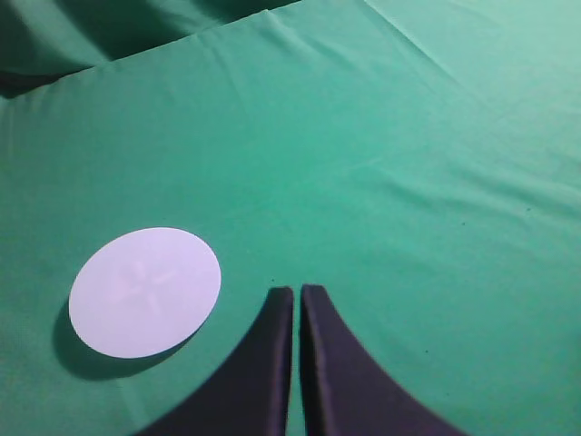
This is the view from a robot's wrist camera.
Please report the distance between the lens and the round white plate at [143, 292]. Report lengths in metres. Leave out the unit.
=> 0.359
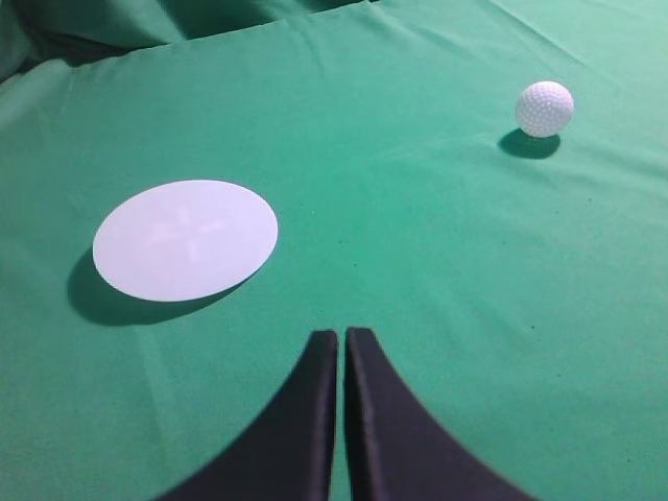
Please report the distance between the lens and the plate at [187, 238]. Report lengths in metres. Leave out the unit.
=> 0.340
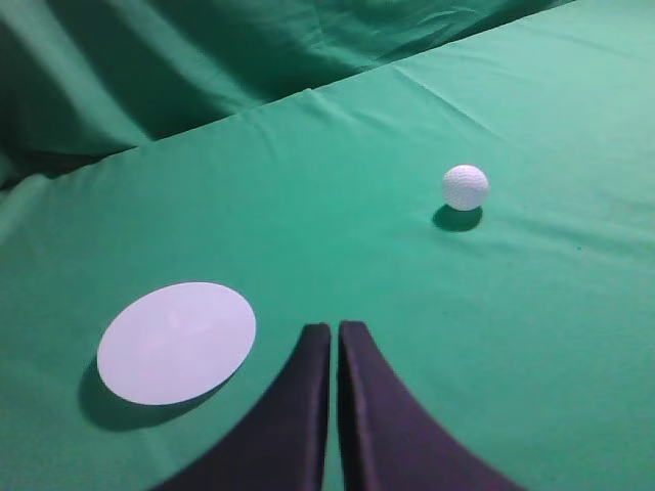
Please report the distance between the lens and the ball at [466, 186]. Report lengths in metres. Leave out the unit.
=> 0.426
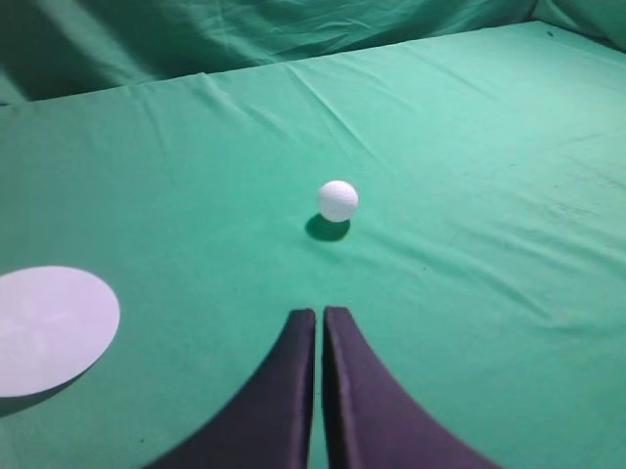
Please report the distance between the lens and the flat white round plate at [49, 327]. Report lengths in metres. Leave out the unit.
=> 0.361
